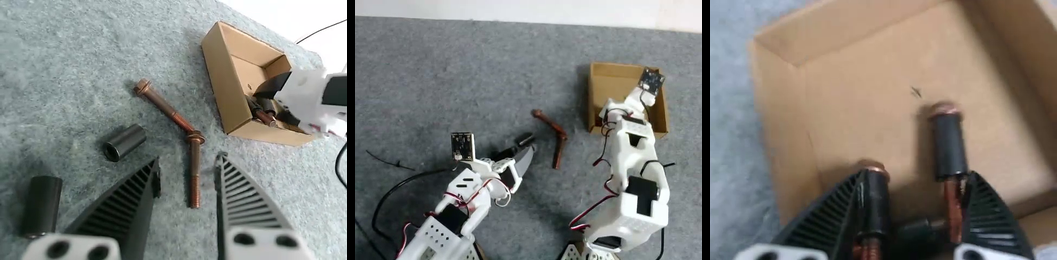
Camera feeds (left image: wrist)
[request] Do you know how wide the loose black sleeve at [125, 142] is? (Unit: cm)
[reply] Approximately 1.6 cm
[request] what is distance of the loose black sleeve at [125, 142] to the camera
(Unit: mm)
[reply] Approximately 186 mm
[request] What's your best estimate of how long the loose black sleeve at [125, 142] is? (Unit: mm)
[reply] Approximately 36 mm
